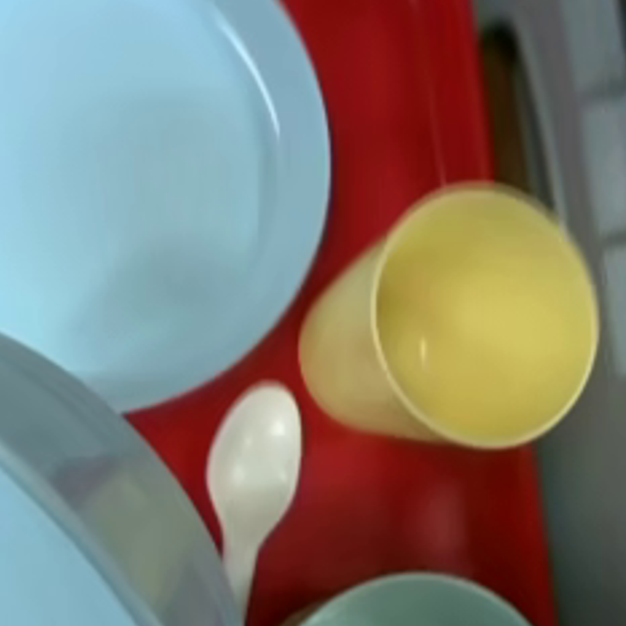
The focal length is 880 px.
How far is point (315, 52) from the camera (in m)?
0.33
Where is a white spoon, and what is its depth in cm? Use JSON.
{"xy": [253, 450], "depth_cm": 30.5}
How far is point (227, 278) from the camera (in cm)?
31.1
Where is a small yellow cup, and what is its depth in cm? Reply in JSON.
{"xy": [452, 329], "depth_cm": 31.9}
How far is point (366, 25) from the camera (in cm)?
34.0
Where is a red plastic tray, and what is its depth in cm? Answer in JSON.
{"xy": [409, 506], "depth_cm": 33.3}
